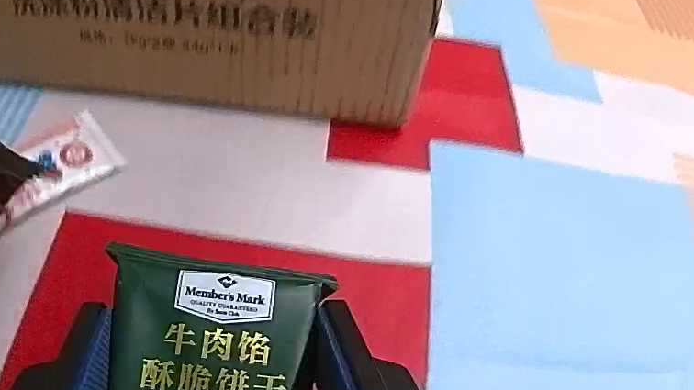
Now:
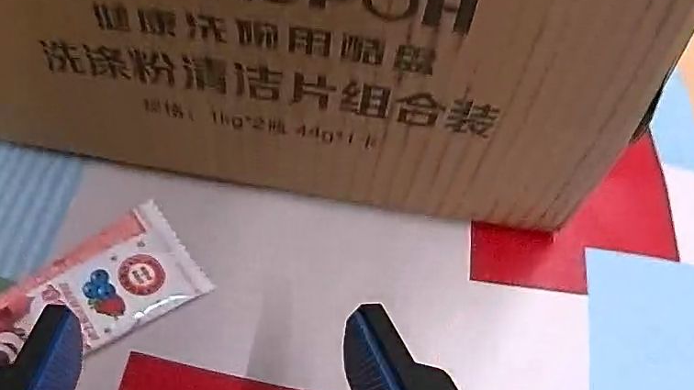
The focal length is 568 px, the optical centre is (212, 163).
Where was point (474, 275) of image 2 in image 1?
[329, 156]
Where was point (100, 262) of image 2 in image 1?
[46, 146]
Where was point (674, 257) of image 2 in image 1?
[518, 150]
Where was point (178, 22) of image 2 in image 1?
out of view
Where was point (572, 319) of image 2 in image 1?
[417, 190]
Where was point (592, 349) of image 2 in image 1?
[434, 210]
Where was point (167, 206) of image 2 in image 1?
[97, 113]
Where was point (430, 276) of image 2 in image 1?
[293, 156]
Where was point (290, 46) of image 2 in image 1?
out of view
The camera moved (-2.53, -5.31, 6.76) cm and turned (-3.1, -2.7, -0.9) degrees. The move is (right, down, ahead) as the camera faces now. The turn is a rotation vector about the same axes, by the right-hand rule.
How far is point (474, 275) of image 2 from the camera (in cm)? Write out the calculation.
In image 1: (329, 156)
Lens distortion: too large to triangulate
Depth by eye ~ 17.4 cm
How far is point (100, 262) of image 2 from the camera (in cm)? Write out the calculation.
In image 1: (46, 146)
Lens distortion: small
With the camera's turn undone = (46, 146) rotated by (3.1, 2.7, 0.9) degrees = (75, 113)
Parallax in y = 113 - 262 = -149 px
Pixels from centre = 113 - 163 = -50 px
Depth = (focal length * move down - pixels from centre * move ahead) / parallax = (568 * (-5.31) - (-50) * 6.76) / (-149) = (-3016.08 - (-338)) / (-149) = -2678.08 / (-149) = 18.0 cm
